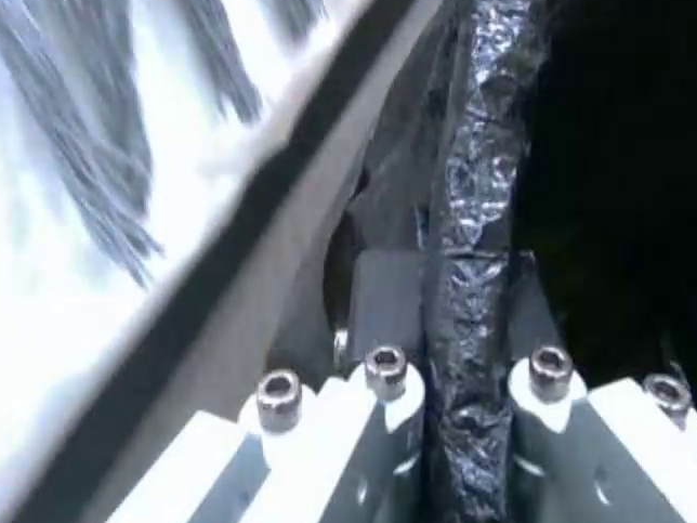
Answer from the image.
depth reading for the spot at pixel (462,140) (mm) = 106
est. distance the spot at pixel (273,74) to the spot at pixel (489,178) (mm) = 225
lens-to-spot at pixel (273,74) distance (mm) = 307
the spot at pixel (445,274) observed depth (mm) = 102
the spot at pixel (430,82) distance to camera (mm) = 135
the spot at pixel (584,472) depth value (mm) = 82
